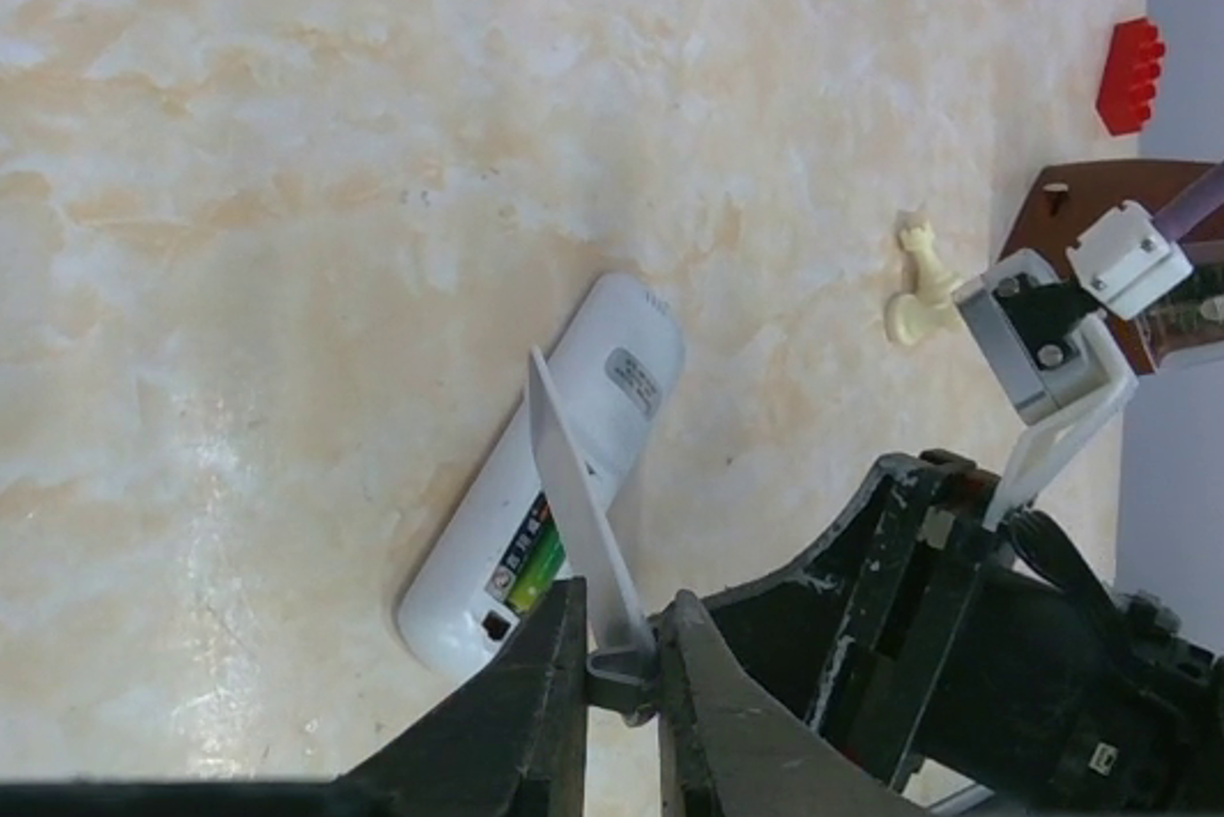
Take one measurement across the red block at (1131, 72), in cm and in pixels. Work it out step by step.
True size ≈ 7.3 cm
Endpoints: (1118, 133), (1145, 17)
Size in the image = √((1145 - 1118)² + (133 - 17)²) = 119 px
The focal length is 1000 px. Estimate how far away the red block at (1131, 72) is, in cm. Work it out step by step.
Depth = focal length × true size / size in the image = 1000 × 7.3 / 119 = 61.3 cm
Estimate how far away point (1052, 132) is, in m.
0.578
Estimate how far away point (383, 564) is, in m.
0.291
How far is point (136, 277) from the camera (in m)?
0.238
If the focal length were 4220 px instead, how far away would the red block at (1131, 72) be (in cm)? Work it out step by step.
Depth = focal length × true size / size in the image = 4220 × 7.3 / 119 = 258.9 cm
